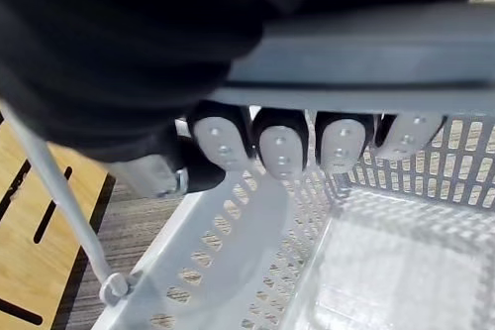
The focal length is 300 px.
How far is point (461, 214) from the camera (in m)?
0.32
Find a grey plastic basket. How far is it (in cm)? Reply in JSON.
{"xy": [434, 280], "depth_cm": 30.1}
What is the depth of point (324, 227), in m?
0.36
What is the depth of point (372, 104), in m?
0.06
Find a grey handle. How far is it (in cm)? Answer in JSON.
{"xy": [438, 57], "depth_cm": 5.3}
